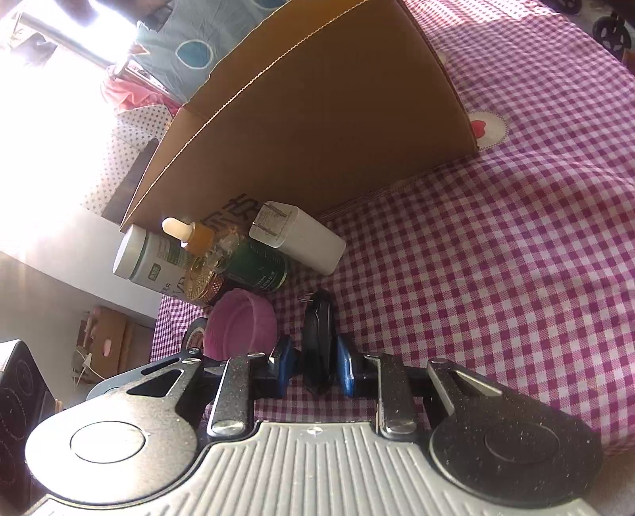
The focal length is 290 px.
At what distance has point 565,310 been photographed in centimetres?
9.1

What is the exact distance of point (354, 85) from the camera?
0.380 feet

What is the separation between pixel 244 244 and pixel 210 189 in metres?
0.046

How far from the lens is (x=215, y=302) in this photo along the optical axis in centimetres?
23.5

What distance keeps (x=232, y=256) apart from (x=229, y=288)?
0.053 metres

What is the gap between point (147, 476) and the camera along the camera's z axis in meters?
0.038

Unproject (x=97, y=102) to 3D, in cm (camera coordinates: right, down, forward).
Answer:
(-140.4, -109.1, 129.2)

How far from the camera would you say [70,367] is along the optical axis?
3.314ft

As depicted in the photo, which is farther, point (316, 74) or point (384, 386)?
point (316, 74)

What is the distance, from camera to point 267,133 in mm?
145

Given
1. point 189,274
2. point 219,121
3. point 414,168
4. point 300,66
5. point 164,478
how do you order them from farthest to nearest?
point 189,274
point 414,168
point 219,121
point 300,66
point 164,478

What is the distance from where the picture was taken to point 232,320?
9.23 inches

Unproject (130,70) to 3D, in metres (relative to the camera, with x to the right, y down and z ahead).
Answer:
(-1.105, -1.202, 1.210)

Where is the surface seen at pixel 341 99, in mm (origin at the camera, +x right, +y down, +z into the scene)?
(12, -81, 123)

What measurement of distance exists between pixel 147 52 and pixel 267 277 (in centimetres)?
174.7

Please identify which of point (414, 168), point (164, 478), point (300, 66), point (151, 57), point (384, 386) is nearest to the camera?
point (164, 478)

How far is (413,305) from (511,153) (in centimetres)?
10.3

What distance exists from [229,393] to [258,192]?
0.495ft

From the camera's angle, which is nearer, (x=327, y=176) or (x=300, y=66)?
(x=300, y=66)

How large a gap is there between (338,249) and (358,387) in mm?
110

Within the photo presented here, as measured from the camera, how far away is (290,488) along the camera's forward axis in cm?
4.1

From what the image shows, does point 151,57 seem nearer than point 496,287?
No

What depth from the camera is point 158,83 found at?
1.310 meters
